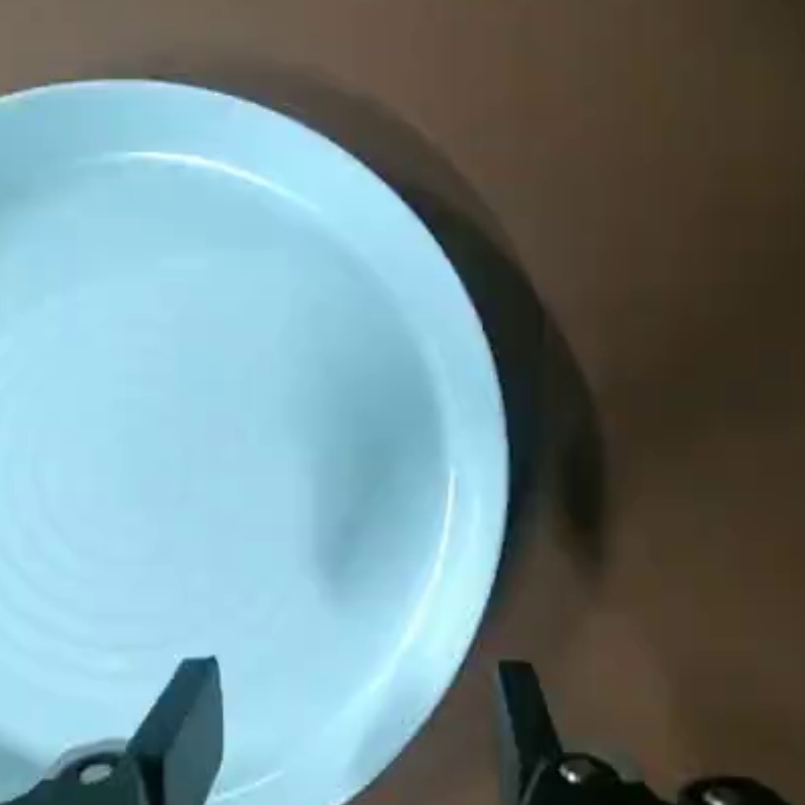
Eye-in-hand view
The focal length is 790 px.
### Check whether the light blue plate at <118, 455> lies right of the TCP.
no

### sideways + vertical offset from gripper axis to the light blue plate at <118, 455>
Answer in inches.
left by 2.4 in / up by 1.6 in

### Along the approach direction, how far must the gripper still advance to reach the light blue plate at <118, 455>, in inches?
1.7 in

